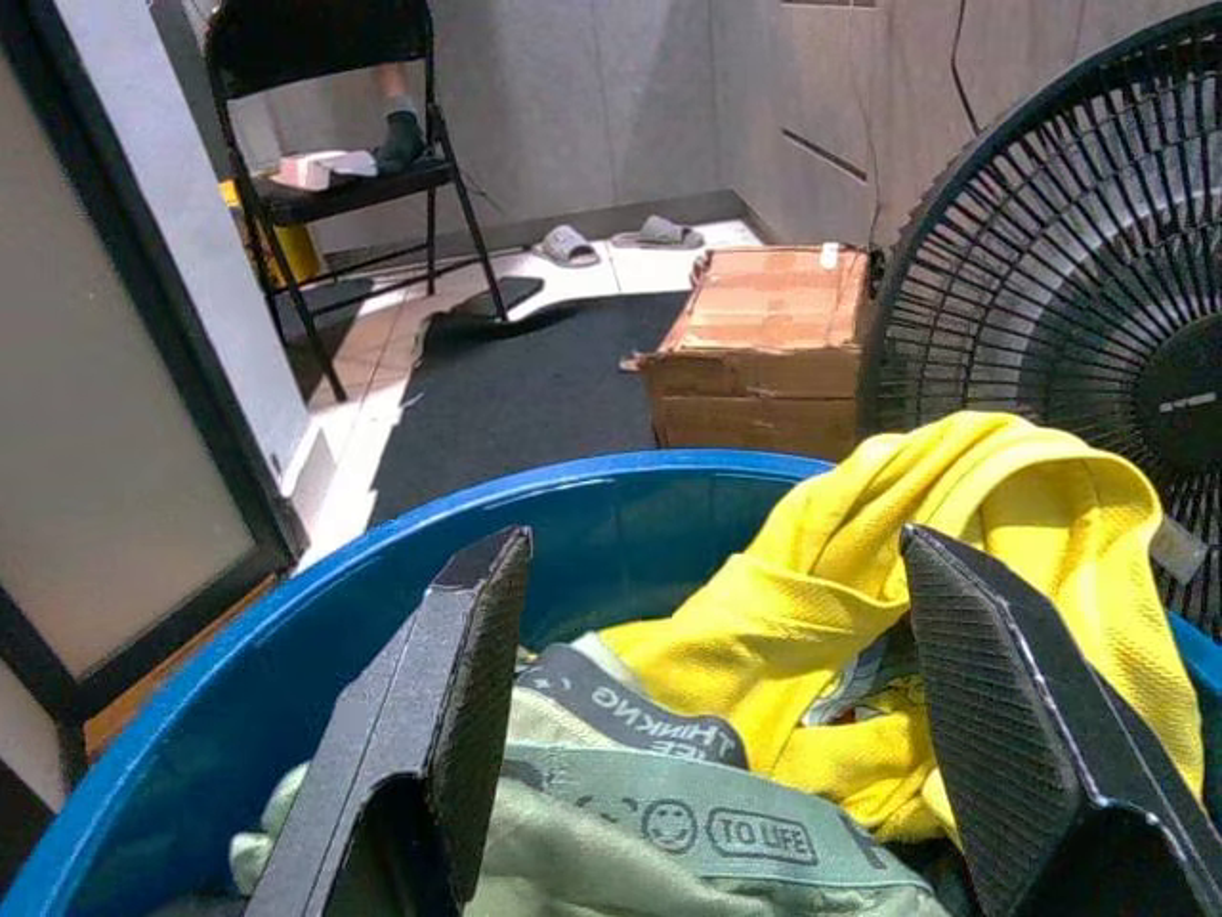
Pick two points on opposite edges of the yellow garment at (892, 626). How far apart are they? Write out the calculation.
Actual size: about 12.1 cm
Opposite edges: (865, 441), (924, 838)
Apparent size = sqrt((924 - 865)^2 + (838 - 441)^2) = 401 px
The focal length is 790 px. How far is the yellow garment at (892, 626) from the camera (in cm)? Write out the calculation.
Depth = focal length * actual size / apparent size = 790 * 12.1 / 401 = 23.8 cm
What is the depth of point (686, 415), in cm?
115.4
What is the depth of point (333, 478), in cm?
131.1
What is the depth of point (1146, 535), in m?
0.20
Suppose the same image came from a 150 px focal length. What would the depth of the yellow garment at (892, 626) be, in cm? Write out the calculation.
Depth = focal length * actual size / apparent size = 150 * 12.1 / 401 = 4.5 cm
